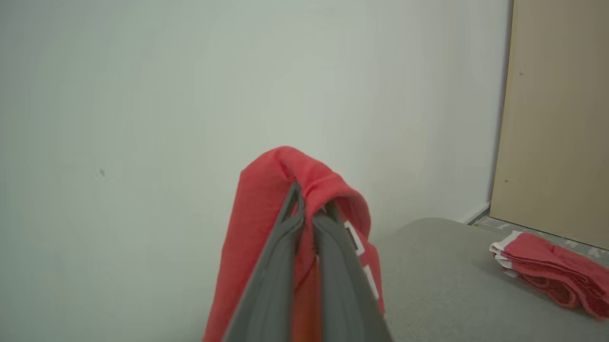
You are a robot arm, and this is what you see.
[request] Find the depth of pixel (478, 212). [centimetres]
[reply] 113.7 centimeters
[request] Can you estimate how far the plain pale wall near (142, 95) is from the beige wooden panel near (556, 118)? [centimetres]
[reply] 130.5 centimeters
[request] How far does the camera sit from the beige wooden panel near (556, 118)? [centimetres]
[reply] 81.4 centimeters
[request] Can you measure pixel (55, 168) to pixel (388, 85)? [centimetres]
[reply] 71.4 centimeters
